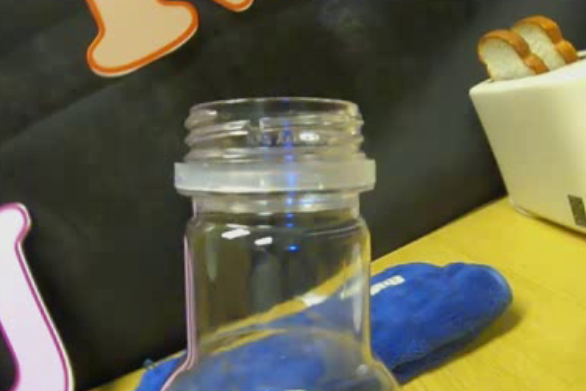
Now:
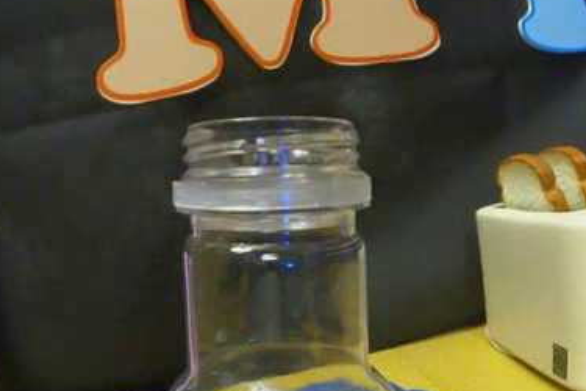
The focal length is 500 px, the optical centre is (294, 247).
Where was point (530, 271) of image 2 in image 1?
[531, 134]
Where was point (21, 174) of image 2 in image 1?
[44, 163]
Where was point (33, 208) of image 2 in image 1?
[64, 190]
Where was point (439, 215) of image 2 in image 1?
[437, 104]
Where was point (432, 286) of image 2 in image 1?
[449, 170]
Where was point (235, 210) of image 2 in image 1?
moved
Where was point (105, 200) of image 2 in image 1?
[132, 166]
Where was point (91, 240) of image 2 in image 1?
[131, 204]
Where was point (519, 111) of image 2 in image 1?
out of view
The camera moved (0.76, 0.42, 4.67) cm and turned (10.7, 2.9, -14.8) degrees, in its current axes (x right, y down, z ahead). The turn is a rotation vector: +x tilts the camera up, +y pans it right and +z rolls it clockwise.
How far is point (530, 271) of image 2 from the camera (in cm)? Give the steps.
Same point in image 1: (531, 134)
Lens distortion: too large to triangulate
Depth by eye: about 44.6 cm
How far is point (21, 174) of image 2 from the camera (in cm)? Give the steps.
Same point in image 1: (44, 163)
Lens distortion: too large to triangulate
Depth by eye: about 47.9 cm
